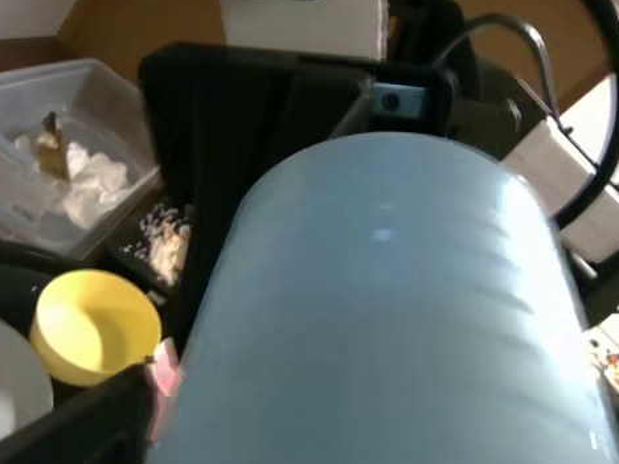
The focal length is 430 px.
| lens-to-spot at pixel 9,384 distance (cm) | 39.0 |
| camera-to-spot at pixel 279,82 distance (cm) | 11.3 |
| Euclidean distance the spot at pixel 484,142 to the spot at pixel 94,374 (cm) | 38.9 |
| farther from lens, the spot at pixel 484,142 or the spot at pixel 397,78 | spot at pixel 484,142 |
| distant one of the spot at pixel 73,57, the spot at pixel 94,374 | spot at pixel 73,57 |
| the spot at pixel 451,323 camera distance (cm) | 6.0 |
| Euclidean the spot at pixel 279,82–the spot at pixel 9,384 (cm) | 40.9 |
